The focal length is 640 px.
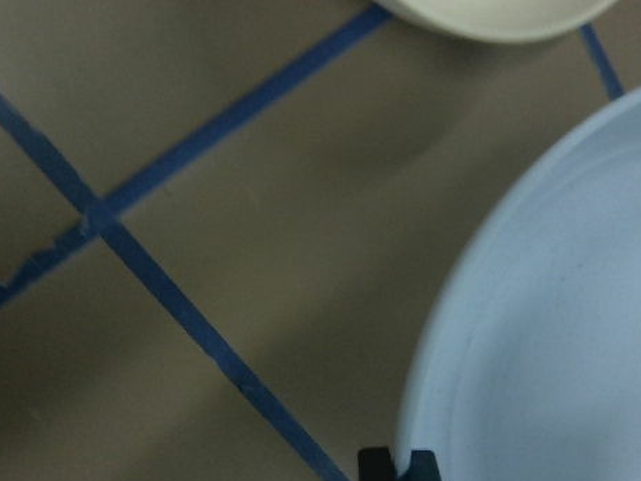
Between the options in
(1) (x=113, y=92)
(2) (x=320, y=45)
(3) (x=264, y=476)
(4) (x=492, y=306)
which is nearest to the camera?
(4) (x=492, y=306)

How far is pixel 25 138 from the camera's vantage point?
10.04 inches

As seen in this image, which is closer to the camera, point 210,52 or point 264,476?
point 210,52

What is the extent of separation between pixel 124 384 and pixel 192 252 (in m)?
0.064

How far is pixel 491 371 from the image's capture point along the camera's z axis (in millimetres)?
189

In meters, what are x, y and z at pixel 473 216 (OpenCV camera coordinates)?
(0.076, -0.012, 0.318)

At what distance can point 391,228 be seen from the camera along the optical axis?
0.306m

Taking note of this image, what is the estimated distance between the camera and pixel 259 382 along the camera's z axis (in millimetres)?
298

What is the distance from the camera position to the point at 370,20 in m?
0.287

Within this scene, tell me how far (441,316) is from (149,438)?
0.170m

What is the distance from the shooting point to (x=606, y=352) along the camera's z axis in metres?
0.196

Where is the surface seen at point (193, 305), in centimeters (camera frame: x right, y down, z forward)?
(-5.5, 2.8, 28.4)

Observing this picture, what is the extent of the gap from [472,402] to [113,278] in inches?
6.25

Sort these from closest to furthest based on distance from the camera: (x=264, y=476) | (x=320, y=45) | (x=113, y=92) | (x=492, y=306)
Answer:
(x=492, y=306), (x=113, y=92), (x=320, y=45), (x=264, y=476)

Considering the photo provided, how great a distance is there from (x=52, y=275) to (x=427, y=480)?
7.36 inches

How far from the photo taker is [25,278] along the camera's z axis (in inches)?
10.33

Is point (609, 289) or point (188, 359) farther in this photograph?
point (188, 359)

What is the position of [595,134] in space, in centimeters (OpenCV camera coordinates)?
(6.9, -2.7, 16.0)

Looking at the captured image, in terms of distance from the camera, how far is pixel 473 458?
0.625ft

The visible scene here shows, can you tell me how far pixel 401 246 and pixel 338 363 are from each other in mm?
64

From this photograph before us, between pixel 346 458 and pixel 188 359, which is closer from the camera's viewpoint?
pixel 188 359

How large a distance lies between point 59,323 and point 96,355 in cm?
2.0

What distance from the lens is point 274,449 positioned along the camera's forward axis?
0.306 meters
